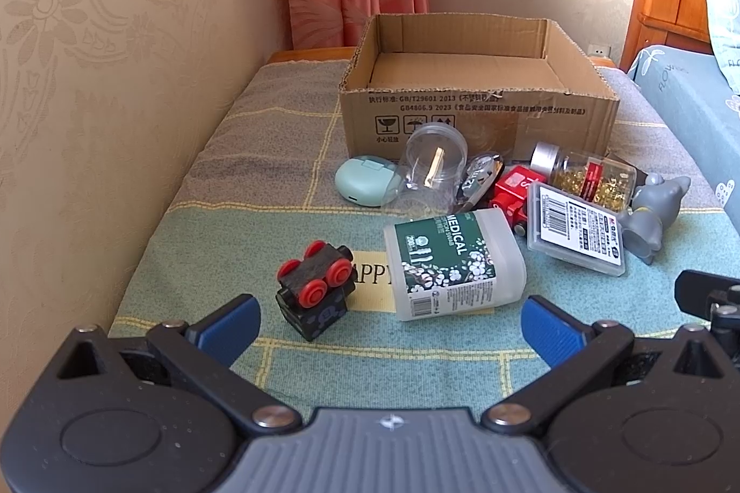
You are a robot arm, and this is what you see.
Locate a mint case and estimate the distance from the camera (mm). 364,181, 330 mm
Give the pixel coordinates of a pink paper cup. Not in frame.
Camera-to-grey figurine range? About 265 mm.
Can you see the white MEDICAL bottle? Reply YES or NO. YES.
